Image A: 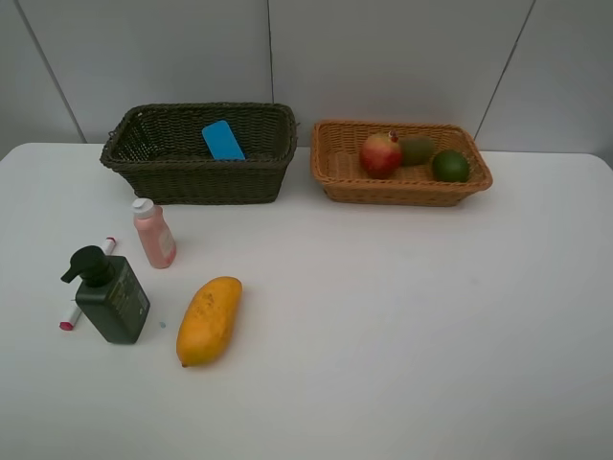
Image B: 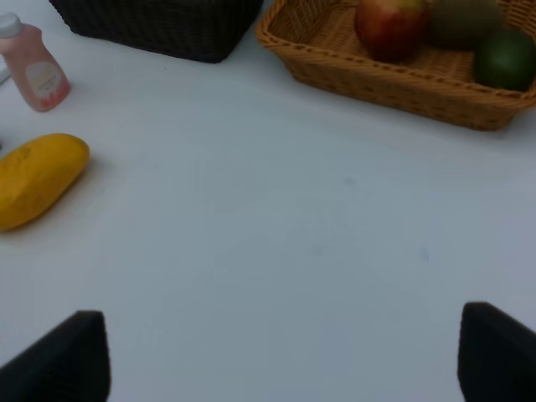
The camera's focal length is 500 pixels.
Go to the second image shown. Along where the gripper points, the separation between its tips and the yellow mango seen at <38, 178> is 326 millimetres.
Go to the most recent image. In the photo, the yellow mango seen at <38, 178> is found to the left of the gripper.
